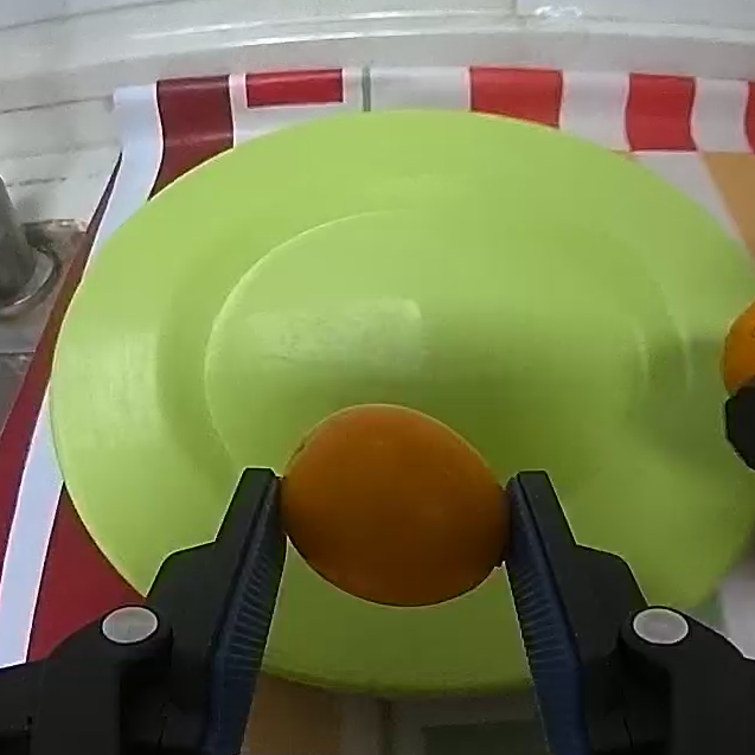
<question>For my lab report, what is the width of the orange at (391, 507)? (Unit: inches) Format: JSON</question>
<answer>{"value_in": 1.4}</answer>
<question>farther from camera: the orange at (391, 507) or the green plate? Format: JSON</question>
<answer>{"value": "green plate"}</answer>
